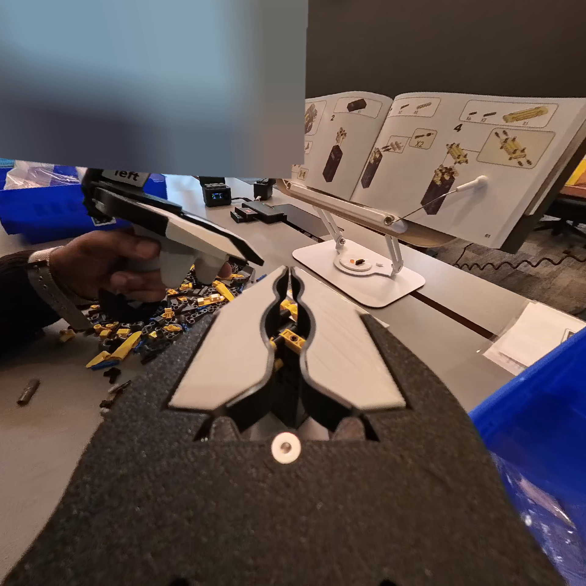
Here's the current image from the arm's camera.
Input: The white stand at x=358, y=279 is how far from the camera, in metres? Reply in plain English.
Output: The range from the camera to the white stand at x=358, y=279 is 0.444 m.
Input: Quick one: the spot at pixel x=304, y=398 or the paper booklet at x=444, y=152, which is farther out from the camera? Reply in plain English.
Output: Given the paper booklet at x=444, y=152 and the spot at pixel x=304, y=398, the farther one from the lens is the paper booklet at x=444, y=152.
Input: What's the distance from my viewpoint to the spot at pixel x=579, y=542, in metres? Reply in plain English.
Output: In this image, the depth of the spot at pixel x=579, y=542 is roughly 0.170 m.
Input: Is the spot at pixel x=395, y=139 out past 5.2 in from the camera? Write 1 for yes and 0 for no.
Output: 1
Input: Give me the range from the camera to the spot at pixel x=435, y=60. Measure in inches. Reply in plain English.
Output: The z-distance from the camera to the spot at pixel x=435, y=60 is 10.4 in.
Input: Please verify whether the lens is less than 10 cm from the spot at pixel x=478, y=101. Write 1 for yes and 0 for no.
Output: 0
